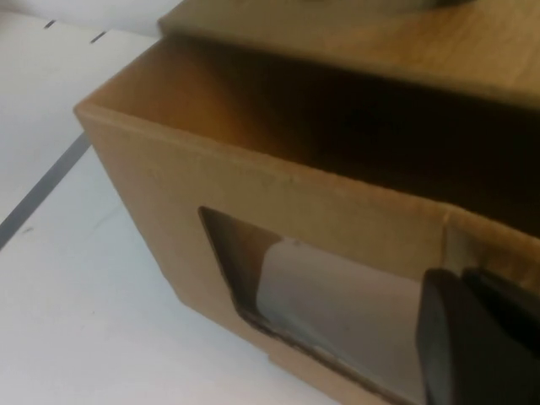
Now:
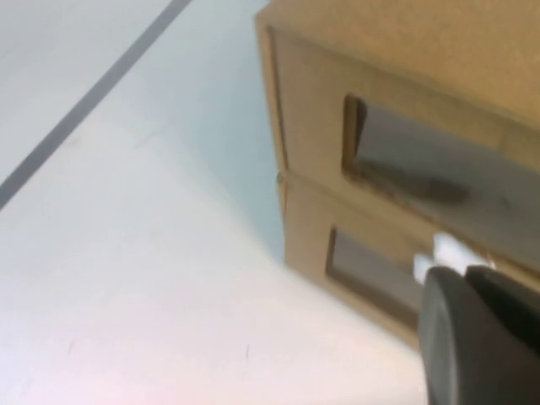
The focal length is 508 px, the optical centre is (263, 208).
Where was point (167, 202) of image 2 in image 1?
[118, 295]
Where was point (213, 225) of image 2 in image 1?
[174, 317]
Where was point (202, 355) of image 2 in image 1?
out of view
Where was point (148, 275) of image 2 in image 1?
[92, 392]
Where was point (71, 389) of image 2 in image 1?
out of view
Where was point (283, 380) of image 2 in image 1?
out of view
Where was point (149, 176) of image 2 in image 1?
[98, 266]
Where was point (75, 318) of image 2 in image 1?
out of view
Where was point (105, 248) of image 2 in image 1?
[41, 362]
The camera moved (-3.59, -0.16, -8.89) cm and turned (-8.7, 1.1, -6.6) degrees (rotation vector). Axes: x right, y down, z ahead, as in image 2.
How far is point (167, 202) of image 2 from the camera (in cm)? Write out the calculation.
In image 1: (118, 295)
Lens distortion: small
With the camera's turn undone = (118, 295) rotated by (8.7, -1.1, 6.6) degrees = (105, 200)
Shift in x = 105 - 167 = -62 px
Pixels from centre = 105 - 263 = -158 px
Depth = (focal length * move right - pixels from centre * move ahead) / shift = (508 * (-3.59) - (-158) * (-8.89)) / (-62) = (-1823.72 - 1404.62) / (-62) = -3228.34 / (-62) = 52.1 cm
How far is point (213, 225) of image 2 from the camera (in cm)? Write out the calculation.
In image 1: (174, 317)
Lens distortion: small
With the camera's turn undone = (174, 317) rotated by (8.7, -1.1, 6.6) degrees = (158, 227)
Shift in x = 158 - 213 = -55 px
Pixels from centre = 158 - 263 = -105 px
Depth = (focal length * move right - pixels from centre * move ahead) / shift = (508 * (-3.59) - (-105) * (-8.89)) / (-55) = (-1823.72 - 933.45) / (-55) = -2757.17 / (-55) = 50.1 cm
